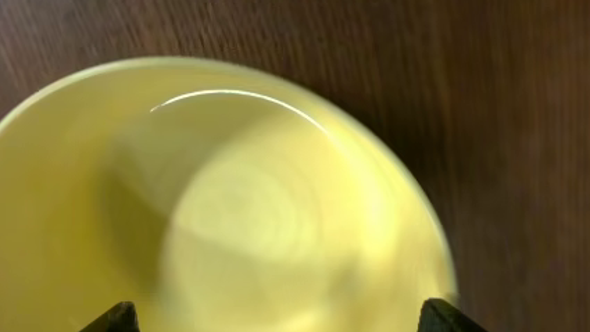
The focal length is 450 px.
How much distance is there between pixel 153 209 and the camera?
14.9 centimetres

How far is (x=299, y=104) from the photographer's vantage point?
5.15 inches

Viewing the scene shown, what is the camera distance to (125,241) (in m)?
0.150

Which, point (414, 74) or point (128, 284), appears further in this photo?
point (128, 284)

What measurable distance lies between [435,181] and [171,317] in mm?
100

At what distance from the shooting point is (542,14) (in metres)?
0.121

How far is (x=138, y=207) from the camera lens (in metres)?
0.148

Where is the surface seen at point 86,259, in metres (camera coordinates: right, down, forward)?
(-0.067, 0.030, 0.143)

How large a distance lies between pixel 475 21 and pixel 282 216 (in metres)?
0.080

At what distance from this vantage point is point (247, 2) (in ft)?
0.412

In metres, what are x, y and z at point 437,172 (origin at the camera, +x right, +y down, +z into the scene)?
(0.044, 0.002, 0.139)

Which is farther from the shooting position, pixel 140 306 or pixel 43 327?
pixel 140 306

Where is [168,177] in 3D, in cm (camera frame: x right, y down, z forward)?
(-4.1, 0.4, 14.5)

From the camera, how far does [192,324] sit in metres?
0.156

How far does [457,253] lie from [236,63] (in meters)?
0.093

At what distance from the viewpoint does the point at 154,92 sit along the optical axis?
0.132 metres

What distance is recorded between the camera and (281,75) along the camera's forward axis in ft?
0.433

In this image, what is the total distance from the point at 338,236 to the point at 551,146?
69mm

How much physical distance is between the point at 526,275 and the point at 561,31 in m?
0.077

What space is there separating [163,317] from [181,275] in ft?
0.052

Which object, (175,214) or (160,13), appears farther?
(175,214)
